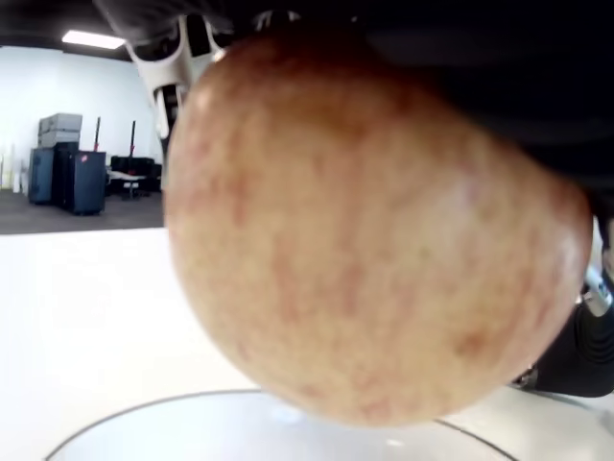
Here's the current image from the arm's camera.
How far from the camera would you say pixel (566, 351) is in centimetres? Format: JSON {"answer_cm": 21.0}
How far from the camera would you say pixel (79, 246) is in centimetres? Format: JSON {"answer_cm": 49.2}
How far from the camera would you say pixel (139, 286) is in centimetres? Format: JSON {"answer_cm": 37.8}
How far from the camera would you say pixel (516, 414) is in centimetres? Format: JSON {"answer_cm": 21.6}
